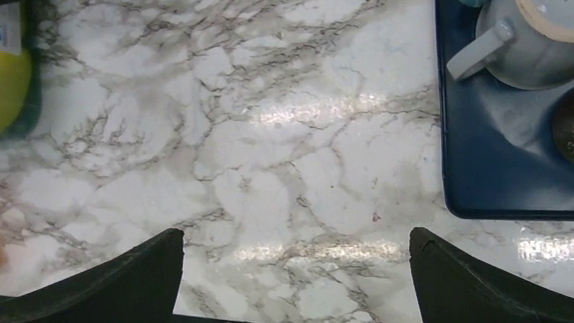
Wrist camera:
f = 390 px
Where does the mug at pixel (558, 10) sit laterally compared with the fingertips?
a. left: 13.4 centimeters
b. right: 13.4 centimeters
b. right: 13.4 centimeters
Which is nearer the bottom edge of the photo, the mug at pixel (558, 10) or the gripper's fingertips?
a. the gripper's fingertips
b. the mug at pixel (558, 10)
a. the gripper's fingertips
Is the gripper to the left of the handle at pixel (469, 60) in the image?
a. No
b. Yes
b. Yes
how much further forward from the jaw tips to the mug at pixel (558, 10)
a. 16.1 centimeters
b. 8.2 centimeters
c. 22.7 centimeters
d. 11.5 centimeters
d. 11.5 centimeters
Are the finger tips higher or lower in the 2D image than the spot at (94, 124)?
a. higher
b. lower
b. lower
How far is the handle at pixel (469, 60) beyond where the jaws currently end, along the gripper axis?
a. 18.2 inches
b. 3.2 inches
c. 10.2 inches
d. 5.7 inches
d. 5.7 inches
